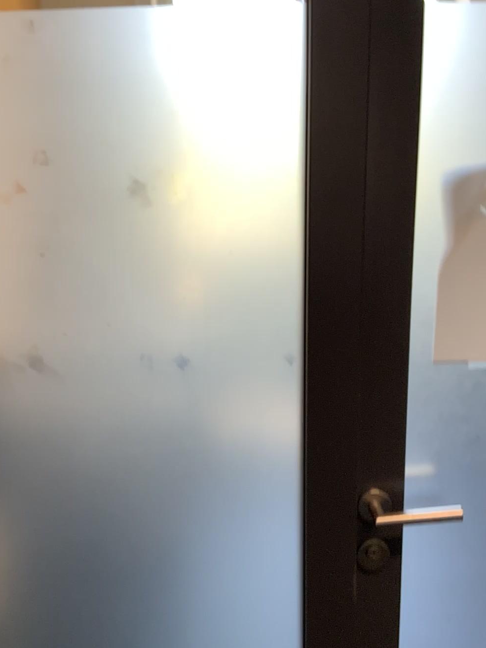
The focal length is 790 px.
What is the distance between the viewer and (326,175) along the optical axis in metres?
1.10

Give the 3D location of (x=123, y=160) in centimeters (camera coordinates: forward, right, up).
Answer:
(112, -17, 23)

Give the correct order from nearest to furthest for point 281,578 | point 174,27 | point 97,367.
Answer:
point 174,27, point 97,367, point 281,578

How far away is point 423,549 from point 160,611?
45 cm

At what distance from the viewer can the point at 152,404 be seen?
1194 millimetres

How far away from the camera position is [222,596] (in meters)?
1.28

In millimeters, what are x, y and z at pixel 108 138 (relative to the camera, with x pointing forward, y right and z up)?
(1112, -188, 258)

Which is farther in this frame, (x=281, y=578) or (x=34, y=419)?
(x=281, y=578)

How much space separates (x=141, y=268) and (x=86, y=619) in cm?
59

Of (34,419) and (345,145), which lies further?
(34,419)

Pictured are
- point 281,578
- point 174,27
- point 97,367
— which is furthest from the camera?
point 281,578

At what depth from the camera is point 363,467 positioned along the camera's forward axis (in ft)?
3.96

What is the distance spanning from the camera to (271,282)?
45.7 inches

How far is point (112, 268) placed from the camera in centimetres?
115

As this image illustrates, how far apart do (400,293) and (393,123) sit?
0.24 m

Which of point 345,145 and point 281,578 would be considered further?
point 281,578

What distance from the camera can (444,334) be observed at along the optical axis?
121cm

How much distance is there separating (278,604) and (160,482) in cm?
29

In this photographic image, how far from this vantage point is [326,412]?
117 centimetres

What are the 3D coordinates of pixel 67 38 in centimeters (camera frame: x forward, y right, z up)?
(108, -24, 39)

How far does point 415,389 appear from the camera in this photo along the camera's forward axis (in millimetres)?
1200

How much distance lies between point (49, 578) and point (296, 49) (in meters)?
0.88

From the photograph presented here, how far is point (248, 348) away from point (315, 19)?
0.46m
